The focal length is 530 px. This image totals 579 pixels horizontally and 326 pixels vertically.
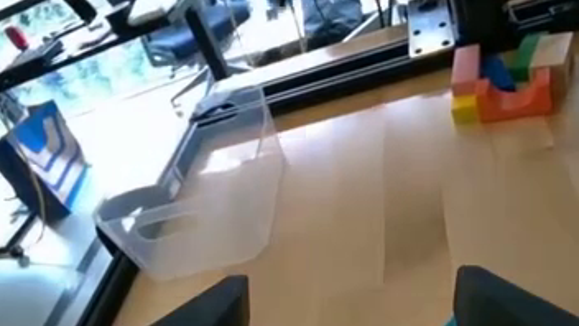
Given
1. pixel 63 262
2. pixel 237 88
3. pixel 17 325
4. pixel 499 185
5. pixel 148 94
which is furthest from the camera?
pixel 148 94

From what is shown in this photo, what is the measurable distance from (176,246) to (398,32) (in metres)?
0.433

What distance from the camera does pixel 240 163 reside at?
1.959 ft

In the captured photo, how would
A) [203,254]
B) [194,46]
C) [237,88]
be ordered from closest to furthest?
1. [203,254]
2. [237,88]
3. [194,46]

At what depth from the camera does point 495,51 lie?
23.06 inches

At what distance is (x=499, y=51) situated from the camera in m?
0.586

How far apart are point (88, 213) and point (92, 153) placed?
27.41 inches

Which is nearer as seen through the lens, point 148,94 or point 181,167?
point 181,167

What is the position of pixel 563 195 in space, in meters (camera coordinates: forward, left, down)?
(0.383, -0.197, 0.023)

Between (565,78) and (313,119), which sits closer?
(565,78)

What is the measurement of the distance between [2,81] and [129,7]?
23.12 inches

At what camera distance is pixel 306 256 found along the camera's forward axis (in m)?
0.433

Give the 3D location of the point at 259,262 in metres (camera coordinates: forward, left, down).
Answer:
(0.448, 0.026, 0.085)

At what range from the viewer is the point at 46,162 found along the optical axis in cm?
274.6

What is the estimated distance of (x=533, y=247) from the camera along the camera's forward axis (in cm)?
35.3

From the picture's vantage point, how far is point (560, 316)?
0.080 meters

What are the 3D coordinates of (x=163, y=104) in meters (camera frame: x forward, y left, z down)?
(3.458, 0.813, -0.371)

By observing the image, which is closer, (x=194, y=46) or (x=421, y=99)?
(x=421, y=99)

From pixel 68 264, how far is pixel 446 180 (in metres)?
2.207

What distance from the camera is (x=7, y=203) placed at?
3.100 meters

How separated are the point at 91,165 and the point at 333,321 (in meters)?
2.990

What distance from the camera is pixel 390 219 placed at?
43.2cm

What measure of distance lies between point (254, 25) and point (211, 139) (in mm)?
2705
